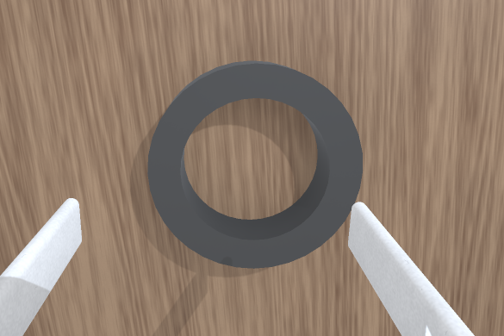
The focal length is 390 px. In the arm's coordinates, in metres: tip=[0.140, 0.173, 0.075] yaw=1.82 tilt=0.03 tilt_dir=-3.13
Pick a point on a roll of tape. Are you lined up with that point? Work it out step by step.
Roll of tape: pixel (281, 227)
Spot straight below the gripper: (214, 147)
Gap right in the image ~ 0.037 m
Gap up in the image ~ -0.040 m
Image right, in the arm's axes = (cos(yaw), sin(yaw)) = (cos(1.82), sin(1.82)) = (-0.247, 0.969)
Image up, in the arm's axes = (-sin(yaw), cos(yaw)) = (-0.969, -0.247)
Move = gap right * image right + gap up * image up = 0.037 * (-0.247, 0.969) + (-0.040) * (-0.969, -0.247) = (0.030, 0.046) m
Goal = tip + move = (0.140, 0.173) + (0.030, 0.046) = (0.170, 0.219) m
Length of the move = sqrt(0.030**2 + 0.046**2) = 0.055 m
Lined up (within 0.02 m)? 0.055 >= 0.02, so no
